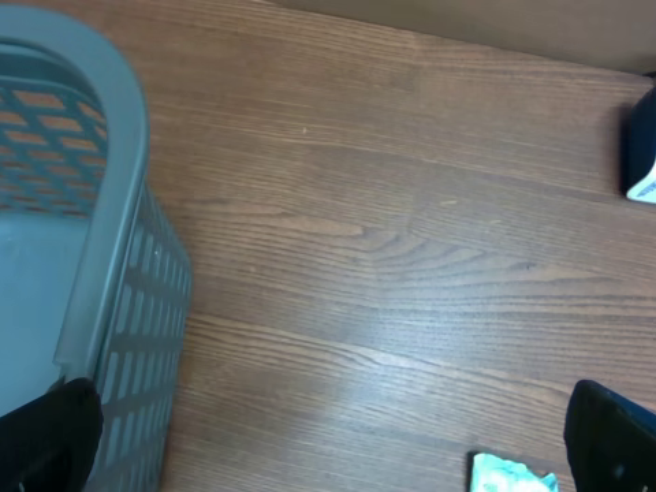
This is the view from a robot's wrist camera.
In terms of distance from the camera, does point <360, 171> exceed point <47, 156>? (Y/N)
Y
I'd like the distance from the camera to point <627, 468>.
6.9 cm
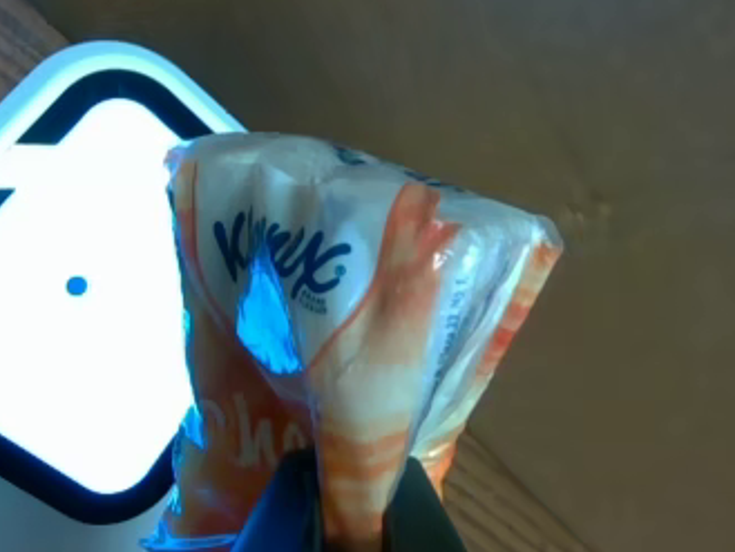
I'd like the distance from the camera to point <698, 88>.
20.9 cm
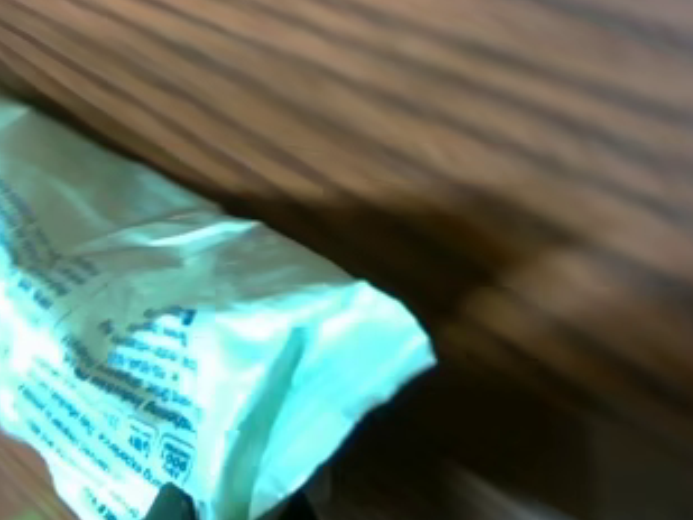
I'd like the distance from the camera to point <173, 292>.
9.6 cm
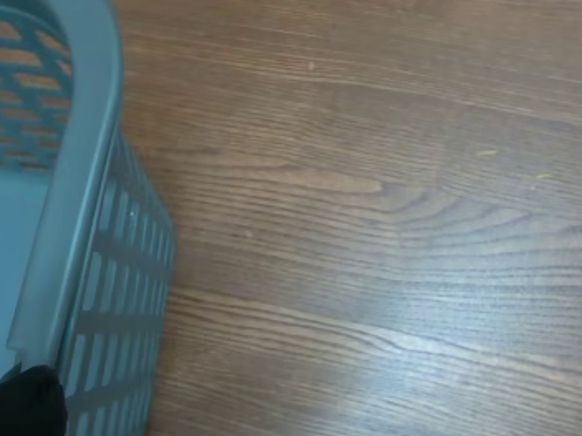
I'd like the distance from the camera to point <554, 365>.
42.5 cm
